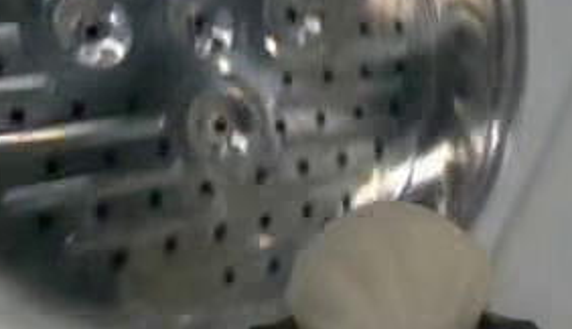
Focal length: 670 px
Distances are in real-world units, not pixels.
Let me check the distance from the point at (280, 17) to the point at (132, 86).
about 3.4 in
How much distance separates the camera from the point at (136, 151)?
about 12.5 in
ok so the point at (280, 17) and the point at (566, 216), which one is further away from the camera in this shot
the point at (566, 216)
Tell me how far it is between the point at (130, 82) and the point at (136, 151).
about 1.3 in
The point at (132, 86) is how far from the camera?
about 12.6 in
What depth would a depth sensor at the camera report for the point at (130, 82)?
about 12.6 in
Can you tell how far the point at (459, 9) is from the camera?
about 14.2 in
